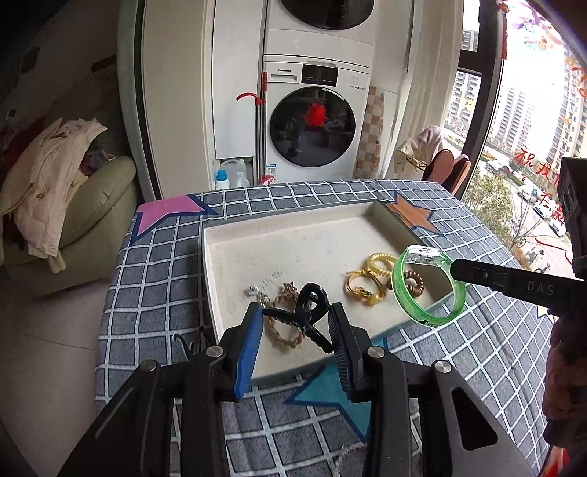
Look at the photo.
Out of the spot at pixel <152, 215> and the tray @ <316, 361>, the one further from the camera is the spot at pixel <152, 215>.
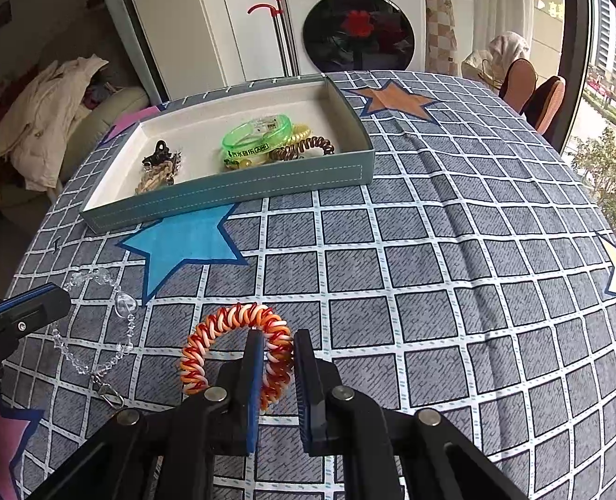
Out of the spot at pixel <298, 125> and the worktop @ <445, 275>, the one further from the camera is the spot at pixel <298, 125>.
